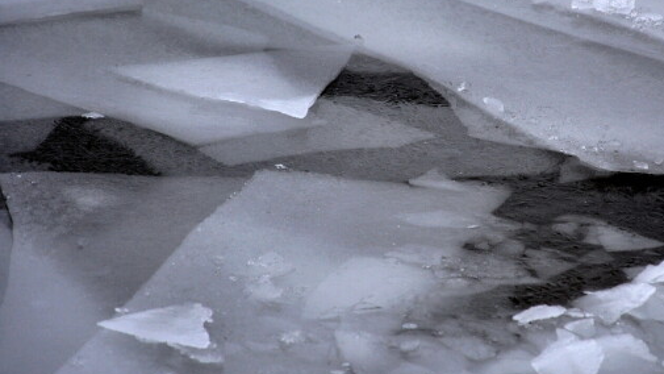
**Question:** The small ice piece at pixel (249, 77) further away than the translucent ice at pixel (166, 325)? True or false?
**Answer:** true

**Question:** Depth reading at the ice chunk at pixel (551, 66)? Round it.
**Answer:** 3.8 m

**Question:** The ice chunk at pixel (551, 66) and pixel (310, 57): distance? Round it.
**Answer:** 0.6 m

**Question:** Please report the distance between the lens and pixel (500, 16). Round it.
**Answer:** 4.0 m

**Question:** How far from the camera would you say pixel (310, 57) is? Round it.
**Answer:** 3.8 m

**Question:** Compute the depth of pixel (516, 153) in camera coordinates. Round it.
**Answer:** 3.5 m

